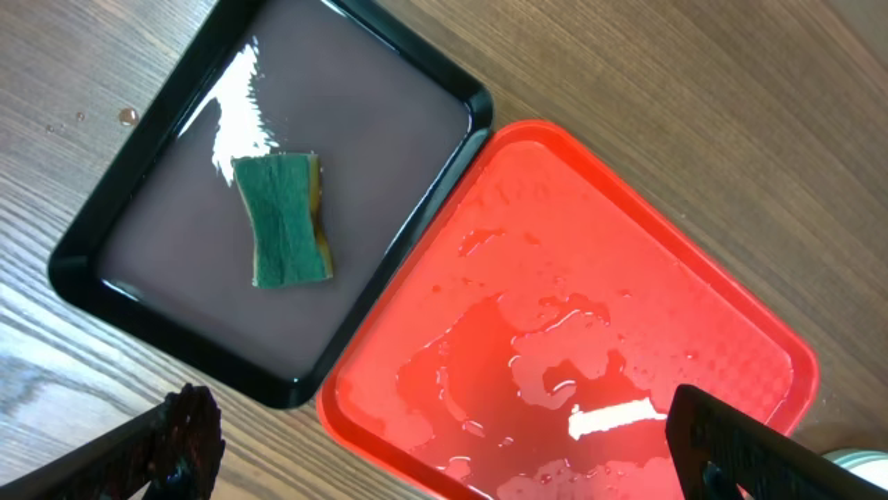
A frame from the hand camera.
> The black tray at (279, 390), relative to the gripper: left side or right side?
Left.
> How far is the fingertip position from the sponge at (279, 178)?
0.250 m in a straight line.
> What forward distance along the approach axis separates the fingertips from the black tray at (279, 390)?
0.183 m ahead.
